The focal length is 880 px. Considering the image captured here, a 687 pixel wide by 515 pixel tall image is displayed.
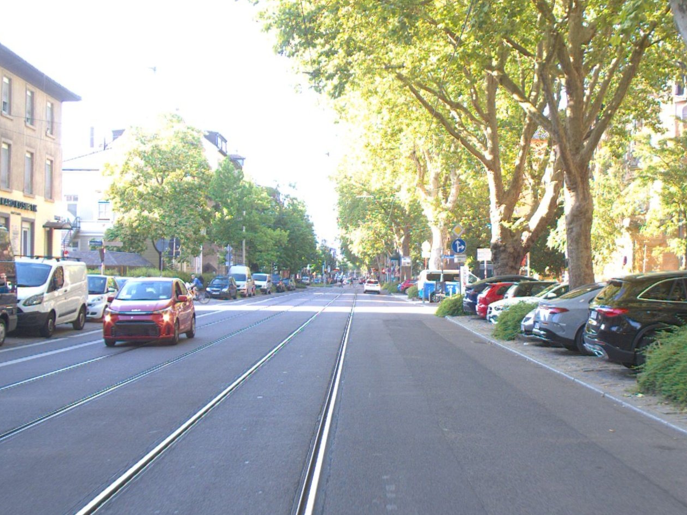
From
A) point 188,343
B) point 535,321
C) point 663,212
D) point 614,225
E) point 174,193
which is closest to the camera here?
point 535,321

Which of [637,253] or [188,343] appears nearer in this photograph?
[188,343]

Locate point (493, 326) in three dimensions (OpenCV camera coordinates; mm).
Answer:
(4905, 2151, 28581)

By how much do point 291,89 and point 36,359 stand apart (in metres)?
19.0

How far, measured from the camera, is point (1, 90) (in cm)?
3715

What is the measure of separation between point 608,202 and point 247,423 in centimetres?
4796

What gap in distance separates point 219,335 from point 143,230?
4424 cm

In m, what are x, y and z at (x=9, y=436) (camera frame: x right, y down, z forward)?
(-3.24, 1.65, 8.65)

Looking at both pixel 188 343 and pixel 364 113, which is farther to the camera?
pixel 364 113

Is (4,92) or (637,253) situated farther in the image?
(637,253)

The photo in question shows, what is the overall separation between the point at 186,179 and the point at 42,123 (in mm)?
37647

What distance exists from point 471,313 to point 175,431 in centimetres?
2769

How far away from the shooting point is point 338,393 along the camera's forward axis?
39.8ft

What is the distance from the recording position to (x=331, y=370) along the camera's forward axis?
49.4 feet

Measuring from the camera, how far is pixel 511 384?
13394 millimetres

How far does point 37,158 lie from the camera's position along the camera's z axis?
4122cm

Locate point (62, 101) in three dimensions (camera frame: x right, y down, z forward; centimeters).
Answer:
(-1399, -742, 4473)

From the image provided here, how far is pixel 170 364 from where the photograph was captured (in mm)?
16200

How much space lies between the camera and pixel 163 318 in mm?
19987

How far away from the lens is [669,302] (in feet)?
44.7

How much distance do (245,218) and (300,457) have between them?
60512mm

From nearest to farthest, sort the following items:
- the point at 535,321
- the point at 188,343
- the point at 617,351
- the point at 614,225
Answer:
the point at 617,351 → the point at 535,321 → the point at 188,343 → the point at 614,225

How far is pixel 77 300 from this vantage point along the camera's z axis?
86.4 ft
